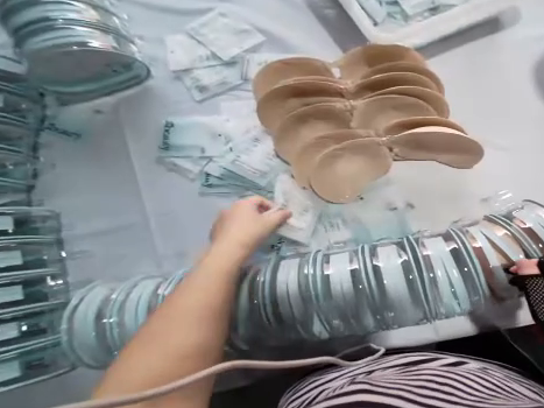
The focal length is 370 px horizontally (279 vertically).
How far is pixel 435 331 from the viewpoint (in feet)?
1.750

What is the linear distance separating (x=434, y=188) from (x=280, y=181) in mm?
245

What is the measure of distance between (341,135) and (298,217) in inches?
6.96

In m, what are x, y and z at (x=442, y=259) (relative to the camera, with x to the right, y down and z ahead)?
(0.209, 0.094, 0.426)

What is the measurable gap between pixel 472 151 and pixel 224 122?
16.82 inches

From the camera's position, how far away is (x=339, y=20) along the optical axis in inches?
26.10

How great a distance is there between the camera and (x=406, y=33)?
545 millimetres

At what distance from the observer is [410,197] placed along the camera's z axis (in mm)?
566

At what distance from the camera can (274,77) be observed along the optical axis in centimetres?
61.0

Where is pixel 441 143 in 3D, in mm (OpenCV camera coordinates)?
(248, -124, 512)

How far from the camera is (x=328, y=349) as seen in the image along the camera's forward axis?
58.0 cm

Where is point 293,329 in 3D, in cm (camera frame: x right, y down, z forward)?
(2.8, 21.4, 48.9)

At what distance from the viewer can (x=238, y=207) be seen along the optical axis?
1.682 ft

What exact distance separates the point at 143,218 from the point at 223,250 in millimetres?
336

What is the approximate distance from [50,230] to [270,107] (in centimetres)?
45.5

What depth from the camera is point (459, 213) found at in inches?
21.14

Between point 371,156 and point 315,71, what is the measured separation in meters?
0.194

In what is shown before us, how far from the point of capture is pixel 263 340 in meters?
0.508
